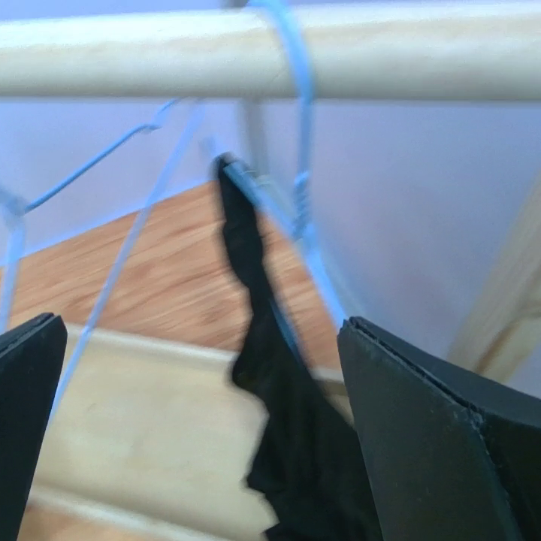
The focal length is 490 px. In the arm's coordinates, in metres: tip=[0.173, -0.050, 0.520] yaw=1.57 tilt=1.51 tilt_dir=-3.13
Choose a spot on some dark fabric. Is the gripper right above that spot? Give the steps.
Dark fabric: pixel (310, 478)
Going straight down, the gripper lands at: (281, 539)
Gap right in the picture ~ 0.038 m
Gap up in the picture ~ 0.038 m
Picture right, in the arm's axes = (cos(yaw), sin(yaw)) = (cos(1.57), sin(1.57)) = (0.001, 1.000)
Picture up, in the arm's axes = (-sin(yaw), cos(yaw)) = (-1.000, 0.001)
Move = gap right * picture right + gap up * picture up = 0.038 * (0.001, 1.000) + 0.038 * (-1.000, 0.001) = (-0.038, 0.038) m
New position = tip + move = (0.173, -0.050) + (-0.038, 0.038) = (0.135, -0.012) m
Length of the move = sqrt((-0.038)**2 + 0.038**2) = 0.054 m
Lined up (within 0.02 m)? 0.054 >= 0.02, so no
